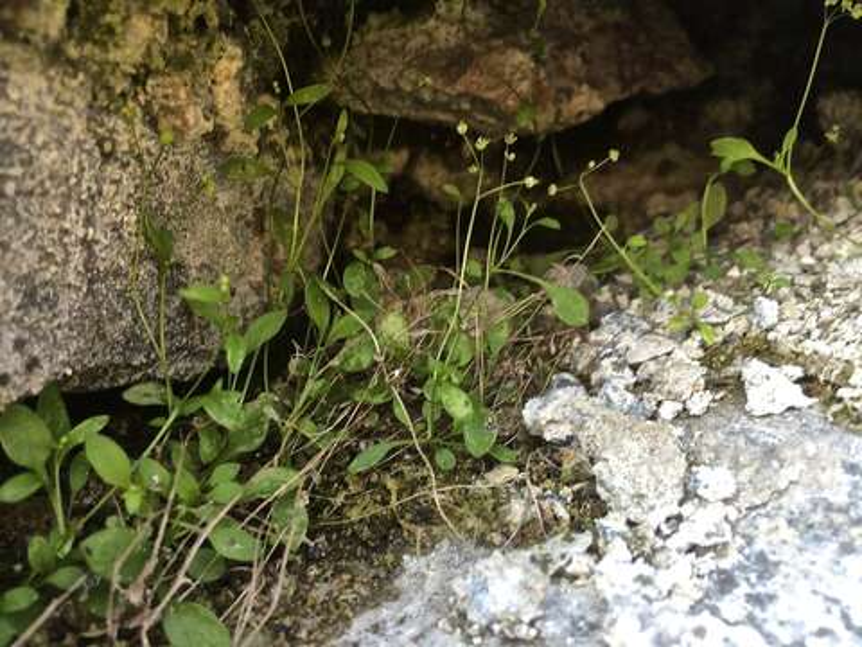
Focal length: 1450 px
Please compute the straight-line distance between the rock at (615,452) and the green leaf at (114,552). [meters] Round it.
0.13 m.
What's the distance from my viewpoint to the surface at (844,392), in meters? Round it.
0.37 m.
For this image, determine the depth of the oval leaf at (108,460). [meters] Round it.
0.34 m.
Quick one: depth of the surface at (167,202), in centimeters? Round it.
38 cm.
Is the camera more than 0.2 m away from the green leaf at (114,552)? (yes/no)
Yes.
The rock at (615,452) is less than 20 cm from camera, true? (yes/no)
No.
